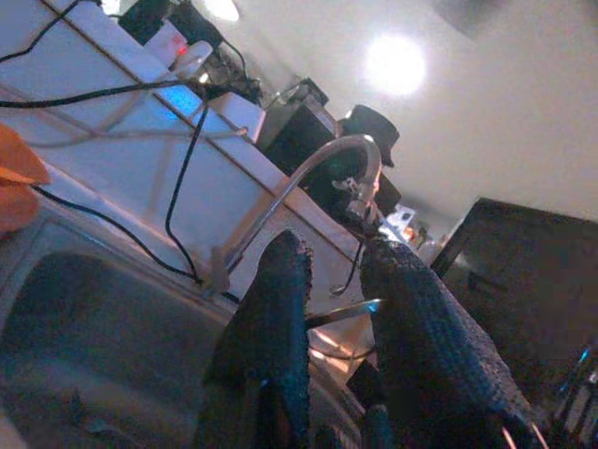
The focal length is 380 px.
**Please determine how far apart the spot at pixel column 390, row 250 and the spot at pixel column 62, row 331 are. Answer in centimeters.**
Around 46.6cm.

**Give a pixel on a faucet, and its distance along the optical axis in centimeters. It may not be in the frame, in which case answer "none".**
column 320, row 157, 56.9cm

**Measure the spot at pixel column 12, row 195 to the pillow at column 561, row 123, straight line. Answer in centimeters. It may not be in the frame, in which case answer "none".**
none

